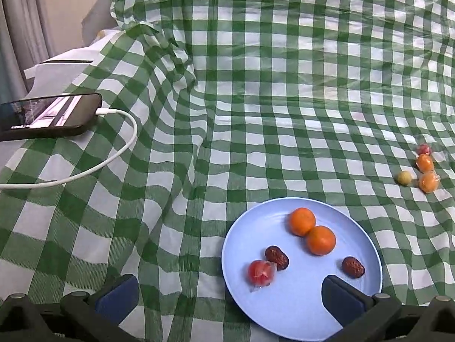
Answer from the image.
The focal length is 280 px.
Input: I'm curious, is the red fruit at pixel (262, 271) wider than 0.02 m?
Output: Yes
Input: If a person carried the small yellow fruit at pixel (405, 177) to the light blue plate at pixel (289, 307), would they be moving it farther from the camera or closer to the camera?
Output: Closer
Input: Should the small yellow fruit at pixel (405, 177) go left or right if it is to be horizontally centred in this photo?
Output: Left
Input: To bring the red fruit at pixel (262, 271) to the small yellow fruit at pixel (405, 177), should the robot move it toward the left or the right side of the image?
Output: Right
Input: Which side is the light blue plate at pixel (289, 307) on compared to the small yellow fruit at pixel (405, 177) in the image, right or left?
Output: Left
Input: Relative to the small yellow fruit at pixel (405, 177), is the black phone farther from or closer to the camera?
Output: Closer
Input: On screen, must the black phone move down or up to reach the red fruit at pixel (262, 271)?
Output: Down
